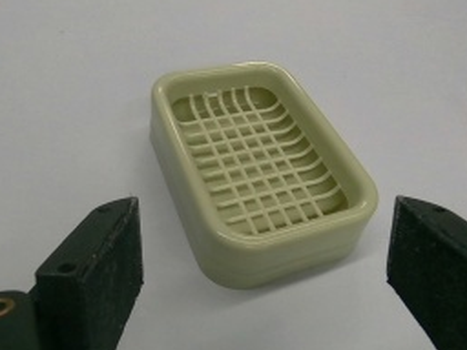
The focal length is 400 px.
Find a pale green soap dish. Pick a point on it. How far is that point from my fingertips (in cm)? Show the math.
Where the fingertips would meet: pixel (258, 227), depth: about 11.4 cm
Pale green soap dish: pixel (270, 186), depth: about 20.5 cm
Forward = object depth - fingertip depth = 20.5 - 11.4 = 9.1 cm
Right of the fingertips: about 1.4 cm
Down from the fingertips: about -1.5 cm
Total distance = sqrt(forward^2 + right^2 + down^2) = sqrt(9.1^2 + 1.4^2 + (-1.5)^2) = 9.3 cm
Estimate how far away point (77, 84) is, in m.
0.259
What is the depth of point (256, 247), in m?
0.162
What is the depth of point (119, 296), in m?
0.086
